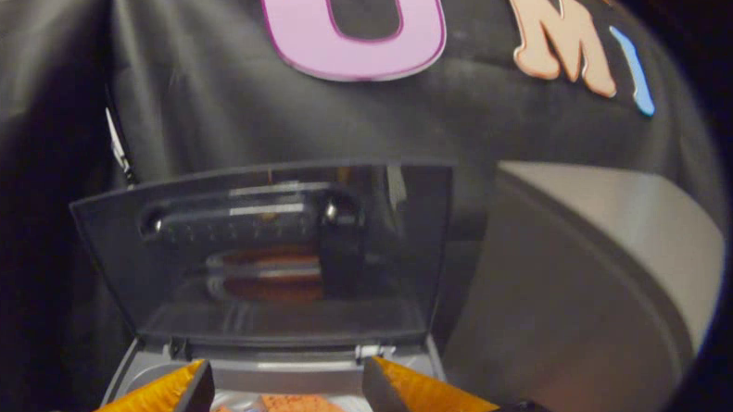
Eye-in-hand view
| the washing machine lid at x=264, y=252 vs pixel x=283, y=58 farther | pixel x=283, y=58 |
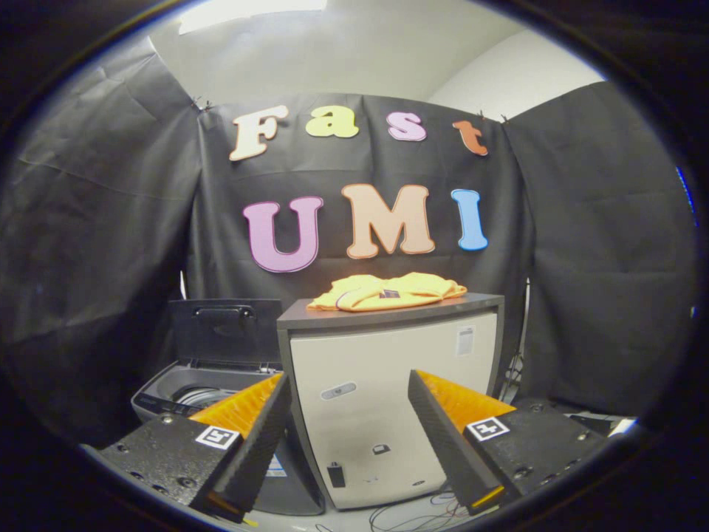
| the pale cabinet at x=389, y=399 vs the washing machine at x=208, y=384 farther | the washing machine |
